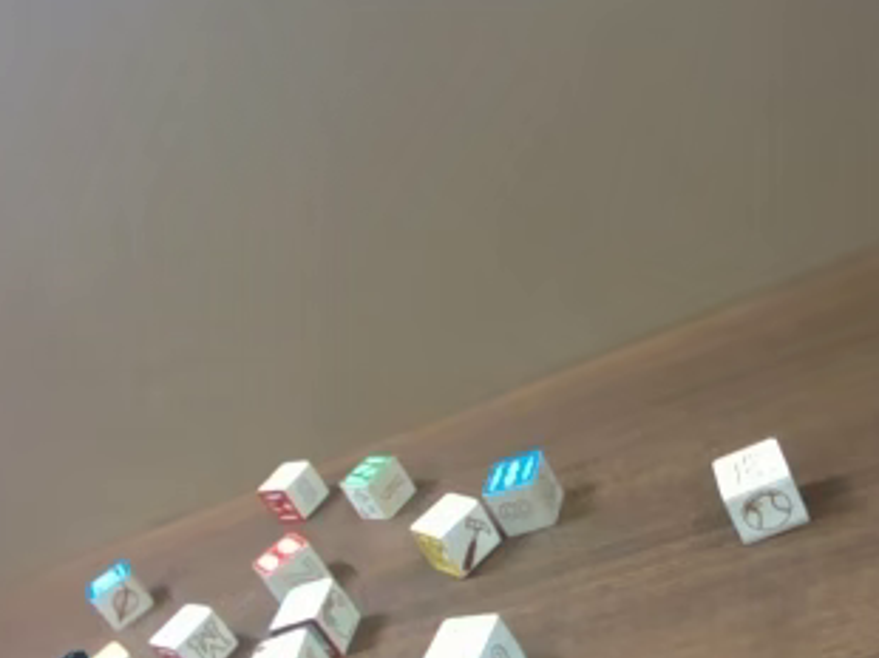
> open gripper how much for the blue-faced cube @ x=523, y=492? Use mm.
35 millimeters
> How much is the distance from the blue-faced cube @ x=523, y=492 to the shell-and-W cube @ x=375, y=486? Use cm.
13.4 centimeters
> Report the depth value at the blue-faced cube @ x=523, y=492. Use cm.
47.4 centimeters
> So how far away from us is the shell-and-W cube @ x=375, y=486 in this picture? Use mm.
569 millimeters
